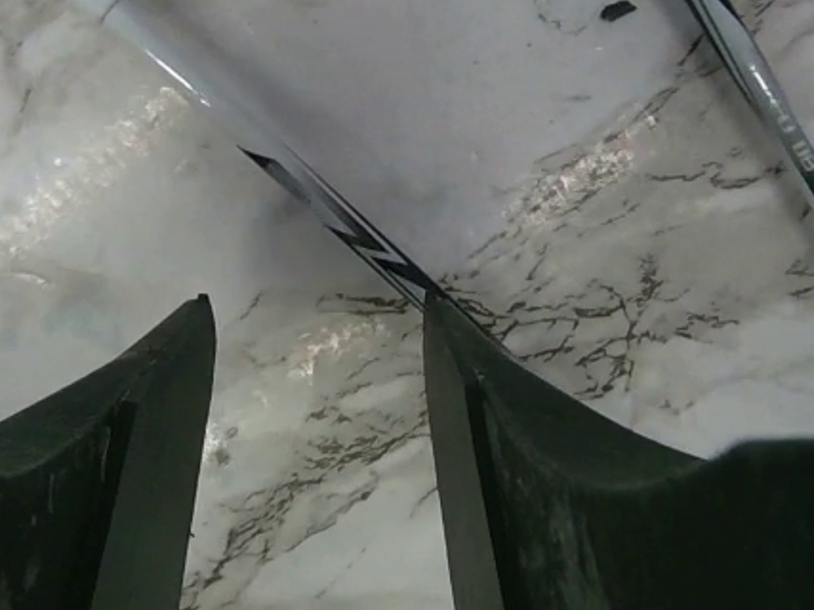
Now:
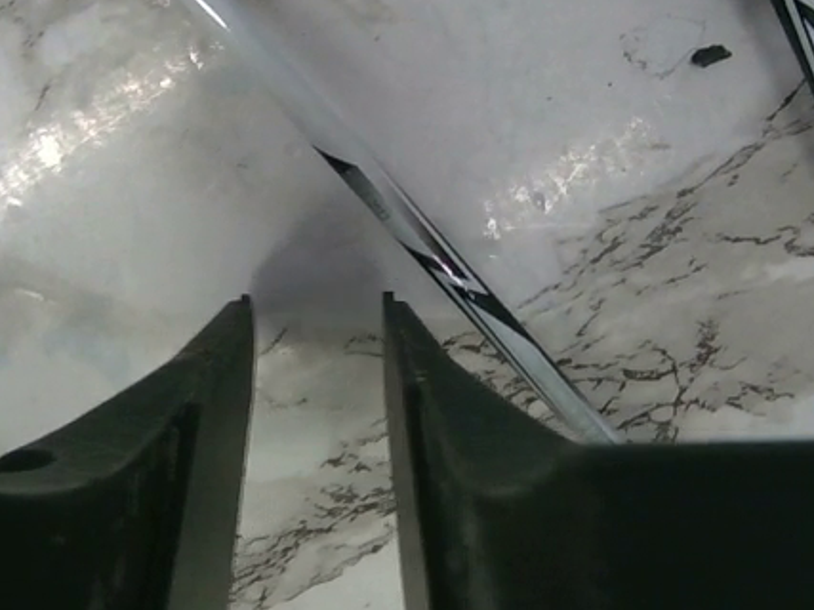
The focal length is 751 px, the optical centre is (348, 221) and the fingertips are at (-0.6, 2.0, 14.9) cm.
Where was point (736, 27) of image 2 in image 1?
out of view
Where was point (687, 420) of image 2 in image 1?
[640, 352]
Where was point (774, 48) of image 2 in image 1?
out of view
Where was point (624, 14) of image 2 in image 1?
out of view
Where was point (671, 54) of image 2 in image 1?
[582, 12]
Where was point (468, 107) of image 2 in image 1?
[403, 75]
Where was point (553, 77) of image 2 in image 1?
[477, 42]
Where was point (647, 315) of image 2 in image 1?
[590, 255]
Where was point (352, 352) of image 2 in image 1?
[323, 311]
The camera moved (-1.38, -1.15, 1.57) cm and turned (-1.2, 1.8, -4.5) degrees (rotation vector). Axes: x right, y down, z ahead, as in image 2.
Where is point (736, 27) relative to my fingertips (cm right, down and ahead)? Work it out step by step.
In image 1: out of view, so can't triangulate
Depth by eye ≈ 14.0 cm
Right of the camera = (x - centre x) × depth / focal length = (736 - 348) × 14.0 / 751 = 7.2 cm
Down from the camera = (y - centre y) × depth / focal length = (27 - 221) × 14.0 / 751 = -3.6 cm
From the fingertips = (right, down, depth) - fingertips = (7.2, -3.6, 14.0) - (-0.6, 2.0, 14.9) = (7.8, -5.6, -0.9) cm
Between the fingers? no
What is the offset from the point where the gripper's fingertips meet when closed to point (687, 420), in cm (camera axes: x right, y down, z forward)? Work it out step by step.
In image 1: (640, 352)
Lens distortion: small
Corrected for the turn = (640, 352) rotated by (1.2, -1.8, 4.5) degrees = (602, 356)
Shift in x = 602 - 687 = -85 px
Pixels from centre = 602 - 348 = 254 px
Depth = (focal length × move right - pixels from centre × move ahead) / shift = (751 × (-1.38) - 254 × 1.57) / (-85) = (-1036.38 - 398.78) / (-85) = -1435.16 / (-85) = 16.9 cm
Right of the camera = (x - centre x) × depth / focal length = (687 - 348) × 16.9 / 751 = 7.6 cm
Down from the camera = (y - centre y) × depth / focal length = (420 - 221) × 16.9 / 751 = 4.5 cm
From the fingertips = (right, down, depth) - fingertips = (7.6, 4.5, 16.9) - (-0.6, 2.0, 14.9) = (8.2, 2.5, 2.0) cm
Between the fingers? no
